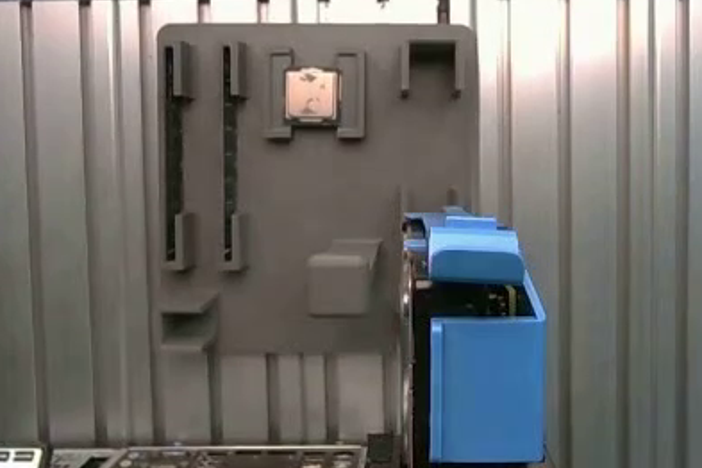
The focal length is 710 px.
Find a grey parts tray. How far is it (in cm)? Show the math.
Pixel: (304, 134)
Opposite edges: (317, 25), (317, 352)
Size in pixels = 352 − 25 = 327 px
Physical size ≈ 21.5 cm
Distance from the camera = focal length × physical size / size in pixels = 710 × 21.5 / 327 = 46.7 cm
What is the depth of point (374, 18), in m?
0.464
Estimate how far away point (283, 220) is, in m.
0.464
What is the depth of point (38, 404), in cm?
47.6
